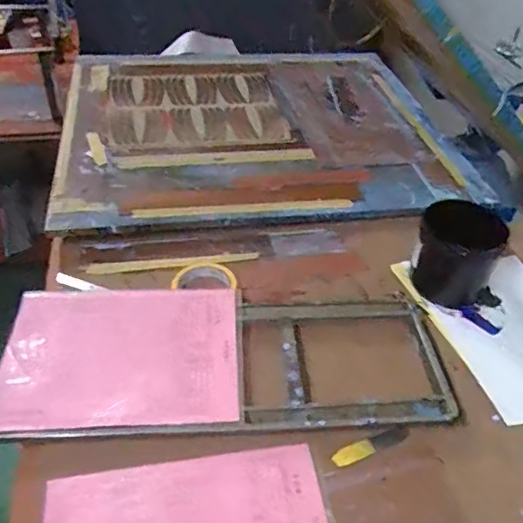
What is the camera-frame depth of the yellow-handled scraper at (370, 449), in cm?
62.7
